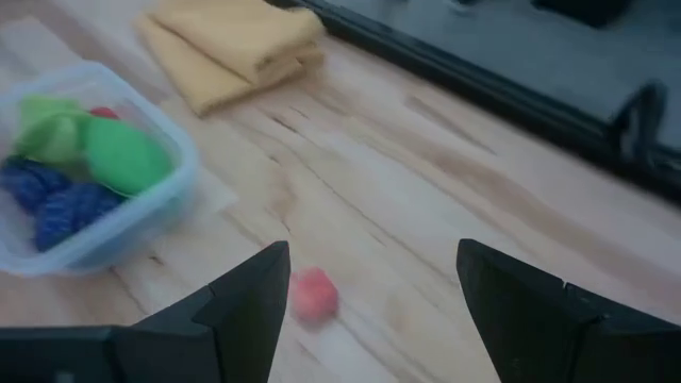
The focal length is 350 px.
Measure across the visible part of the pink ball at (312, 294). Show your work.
True size ≈ 3.7 cm
Edge pixels: (307, 269), (320, 326)
Apparent size = √((320 - 307)² + (326 - 269)²) = 58 px
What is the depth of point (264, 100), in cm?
34.1
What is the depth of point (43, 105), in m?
0.240
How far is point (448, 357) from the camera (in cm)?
20.4
